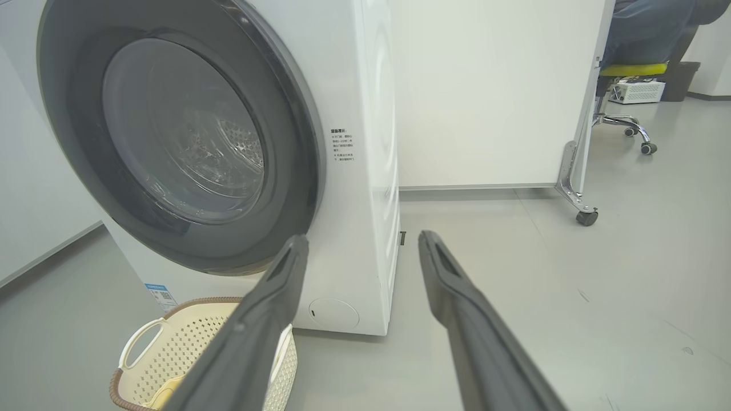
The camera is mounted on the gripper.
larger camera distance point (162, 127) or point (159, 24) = point (162, 127)
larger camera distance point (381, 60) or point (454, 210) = point (454, 210)
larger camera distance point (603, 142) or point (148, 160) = point (603, 142)
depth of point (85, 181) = 18.9 inches
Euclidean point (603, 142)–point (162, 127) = 74.6 inches
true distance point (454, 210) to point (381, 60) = 27.3 inches
